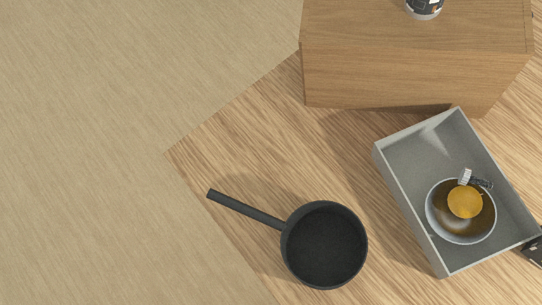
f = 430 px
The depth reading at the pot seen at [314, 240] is 93.4 cm.
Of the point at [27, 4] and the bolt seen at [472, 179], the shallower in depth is the bolt seen at [472, 179].
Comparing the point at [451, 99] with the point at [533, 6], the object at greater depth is the point at [533, 6].
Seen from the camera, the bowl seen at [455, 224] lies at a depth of 91.0 cm.
